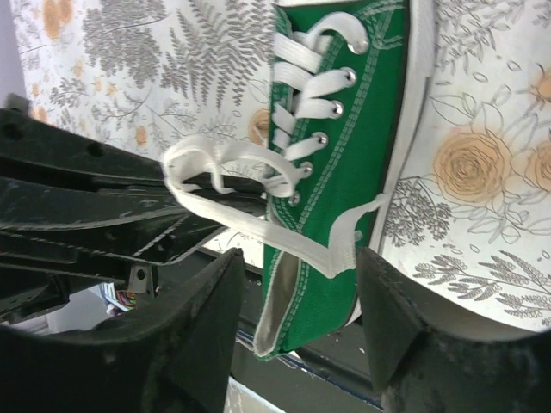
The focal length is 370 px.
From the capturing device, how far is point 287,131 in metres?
0.20

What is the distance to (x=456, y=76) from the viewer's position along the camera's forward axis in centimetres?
19.3

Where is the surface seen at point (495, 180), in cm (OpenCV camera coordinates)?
(11.8, -1.4, 19.1)

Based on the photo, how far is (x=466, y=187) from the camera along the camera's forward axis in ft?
0.66

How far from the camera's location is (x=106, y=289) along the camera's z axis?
1.733 feet

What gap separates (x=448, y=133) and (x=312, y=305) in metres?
0.13

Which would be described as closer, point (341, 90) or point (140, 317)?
point (140, 317)

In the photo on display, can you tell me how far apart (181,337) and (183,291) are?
23 mm

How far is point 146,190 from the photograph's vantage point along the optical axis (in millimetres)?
182

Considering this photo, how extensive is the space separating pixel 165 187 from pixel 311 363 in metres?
0.20

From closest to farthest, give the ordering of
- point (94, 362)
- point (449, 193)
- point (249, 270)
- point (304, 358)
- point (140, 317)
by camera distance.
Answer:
point (94, 362) < point (140, 317) < point (449, 193) < point (304, 358) < point (249, 270)

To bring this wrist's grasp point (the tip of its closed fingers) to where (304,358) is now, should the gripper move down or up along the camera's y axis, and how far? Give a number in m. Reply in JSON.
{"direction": "down", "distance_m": 0.107}

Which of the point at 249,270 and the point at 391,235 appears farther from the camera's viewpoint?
the point at 249,270

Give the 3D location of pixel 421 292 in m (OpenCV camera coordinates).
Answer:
(0.038, 0.022, 0.094)

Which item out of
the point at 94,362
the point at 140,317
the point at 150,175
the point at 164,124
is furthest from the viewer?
the point at 164,124

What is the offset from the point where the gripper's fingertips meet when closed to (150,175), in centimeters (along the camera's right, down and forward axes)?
(-6.9, -3.5, 3.3)

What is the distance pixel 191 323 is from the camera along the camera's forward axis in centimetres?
8.7

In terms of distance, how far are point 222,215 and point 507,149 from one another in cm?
14.8

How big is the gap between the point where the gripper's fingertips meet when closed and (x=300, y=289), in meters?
0.08

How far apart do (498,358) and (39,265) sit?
0.21m

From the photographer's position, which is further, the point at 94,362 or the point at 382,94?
the point at 382,94

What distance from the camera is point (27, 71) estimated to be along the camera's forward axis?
1.797 ft

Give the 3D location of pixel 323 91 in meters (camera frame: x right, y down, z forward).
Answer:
(0.025, -0.059, 0.190)

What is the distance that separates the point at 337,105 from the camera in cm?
19.4

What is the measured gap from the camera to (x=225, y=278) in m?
0.12

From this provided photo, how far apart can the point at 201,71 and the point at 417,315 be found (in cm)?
29.2

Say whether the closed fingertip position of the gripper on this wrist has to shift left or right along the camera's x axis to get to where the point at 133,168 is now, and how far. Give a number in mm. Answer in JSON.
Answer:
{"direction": "left", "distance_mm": 78}
